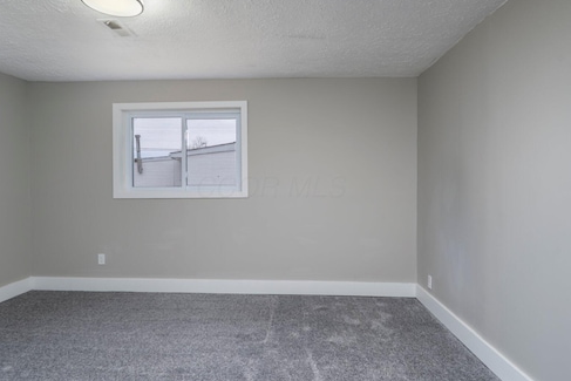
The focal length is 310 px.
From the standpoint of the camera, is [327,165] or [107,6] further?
[327,165]

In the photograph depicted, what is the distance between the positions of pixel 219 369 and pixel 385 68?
298 centimetres

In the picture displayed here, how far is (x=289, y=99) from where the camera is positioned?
3.38 metres

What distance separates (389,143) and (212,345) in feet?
8.52

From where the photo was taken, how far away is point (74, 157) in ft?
11.1

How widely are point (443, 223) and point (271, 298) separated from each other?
1829mm

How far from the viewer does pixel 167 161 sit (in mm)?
3582

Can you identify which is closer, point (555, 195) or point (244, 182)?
point (555, 195)

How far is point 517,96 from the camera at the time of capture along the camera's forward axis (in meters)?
1.87

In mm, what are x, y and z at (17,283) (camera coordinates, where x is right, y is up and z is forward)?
(-2952, -1017, 3263)

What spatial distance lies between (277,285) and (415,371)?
1627 mm

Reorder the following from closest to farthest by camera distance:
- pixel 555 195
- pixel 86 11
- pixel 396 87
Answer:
pixel 555 195 < pixel 86 11 < pixel 396 87

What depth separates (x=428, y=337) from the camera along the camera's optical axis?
2.55m

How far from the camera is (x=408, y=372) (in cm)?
208

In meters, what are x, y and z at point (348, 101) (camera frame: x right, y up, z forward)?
(0.68, 0.97, 3.38)

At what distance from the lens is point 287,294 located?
339cm

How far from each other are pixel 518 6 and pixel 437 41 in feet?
2.22

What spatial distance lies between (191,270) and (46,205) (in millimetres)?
1838

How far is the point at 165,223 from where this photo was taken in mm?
3444

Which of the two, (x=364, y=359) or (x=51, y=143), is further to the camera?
(x=51, y=143)

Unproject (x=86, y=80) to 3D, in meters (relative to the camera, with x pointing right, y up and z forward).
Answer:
(-2.25, 1.24, 3.35)

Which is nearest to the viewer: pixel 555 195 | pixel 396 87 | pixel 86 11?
pixel 555 195

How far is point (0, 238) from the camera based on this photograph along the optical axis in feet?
10.1
